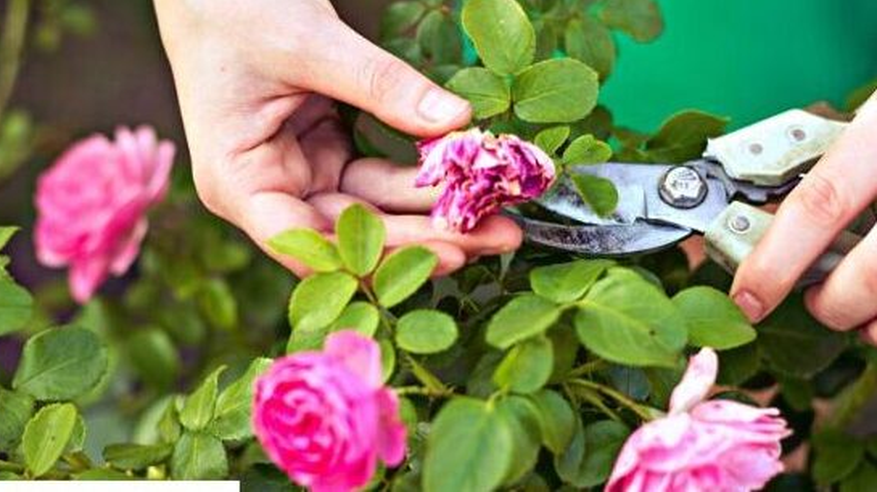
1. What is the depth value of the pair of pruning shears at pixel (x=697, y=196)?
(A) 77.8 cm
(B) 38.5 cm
(A) 77.8 cm
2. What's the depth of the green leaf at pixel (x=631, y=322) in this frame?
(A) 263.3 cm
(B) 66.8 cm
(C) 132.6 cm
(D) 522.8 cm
(B) 66.8 cm
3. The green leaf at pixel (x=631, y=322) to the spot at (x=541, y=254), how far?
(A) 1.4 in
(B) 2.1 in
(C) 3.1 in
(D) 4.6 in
(D) 4.6 in
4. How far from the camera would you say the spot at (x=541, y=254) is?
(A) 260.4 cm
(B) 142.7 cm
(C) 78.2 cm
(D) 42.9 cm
(C) 78.2 cm
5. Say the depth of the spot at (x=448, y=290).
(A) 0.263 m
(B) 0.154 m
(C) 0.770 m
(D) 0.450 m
(C) 0.770 m
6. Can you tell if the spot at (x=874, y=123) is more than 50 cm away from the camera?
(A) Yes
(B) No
(A) Yes
